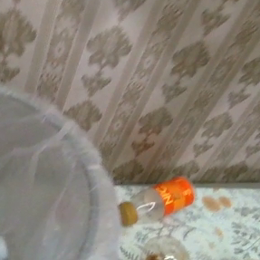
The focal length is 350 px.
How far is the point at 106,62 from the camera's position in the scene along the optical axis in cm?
51.4

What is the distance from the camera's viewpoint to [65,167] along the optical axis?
0.348m

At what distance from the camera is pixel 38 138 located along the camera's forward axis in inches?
14.28

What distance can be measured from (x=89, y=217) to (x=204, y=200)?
52.7 centimetres

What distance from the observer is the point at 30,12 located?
1.367 feet

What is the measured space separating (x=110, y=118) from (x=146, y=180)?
0.226 meters

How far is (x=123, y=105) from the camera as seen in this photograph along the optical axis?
1.941 feet

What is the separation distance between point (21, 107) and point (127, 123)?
27.9 centimetres

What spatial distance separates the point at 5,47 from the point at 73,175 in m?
0.212

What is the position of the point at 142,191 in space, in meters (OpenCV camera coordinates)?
(0.021, 0.113, 0.674)

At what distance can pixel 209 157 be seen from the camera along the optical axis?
2.594ft

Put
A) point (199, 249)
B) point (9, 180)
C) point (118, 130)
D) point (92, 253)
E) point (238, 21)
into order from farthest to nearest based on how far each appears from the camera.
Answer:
point (199, 249) → point (118, 130) → point (238, 21) → point (9, 180) → point (92, 253)

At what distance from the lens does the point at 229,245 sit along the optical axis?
72.2 centimetres

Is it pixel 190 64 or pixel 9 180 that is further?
pixel 190 64

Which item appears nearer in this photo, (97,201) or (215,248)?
(97,201)

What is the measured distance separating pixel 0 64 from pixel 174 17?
25.0 cm

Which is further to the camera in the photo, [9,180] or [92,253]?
[9,180]

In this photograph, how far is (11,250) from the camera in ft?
1.521

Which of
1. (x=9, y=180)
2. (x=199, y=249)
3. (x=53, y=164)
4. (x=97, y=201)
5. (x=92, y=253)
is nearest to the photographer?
(x=92, y=253)

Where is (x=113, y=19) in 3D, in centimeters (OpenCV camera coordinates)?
(-2.2, -14.8, 46.5)

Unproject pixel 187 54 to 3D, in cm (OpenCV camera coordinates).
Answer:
(8.7, -11.7, 55.5)

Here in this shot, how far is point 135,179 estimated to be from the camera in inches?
30.04

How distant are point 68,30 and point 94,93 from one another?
126mm
